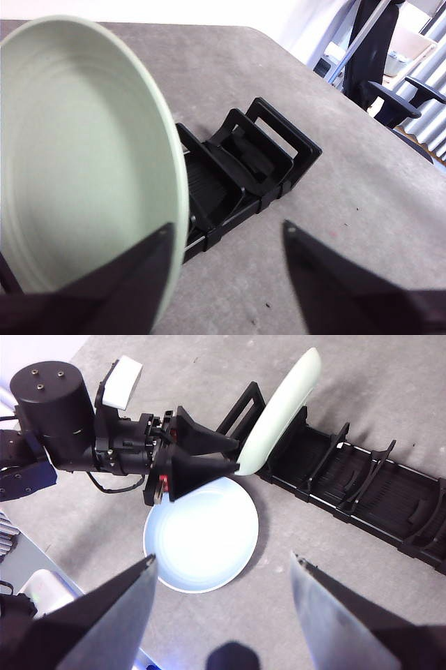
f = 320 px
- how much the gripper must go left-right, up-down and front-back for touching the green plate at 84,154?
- 0.091 metres to the left; 0.009 metres up; 0.077 metres forward.
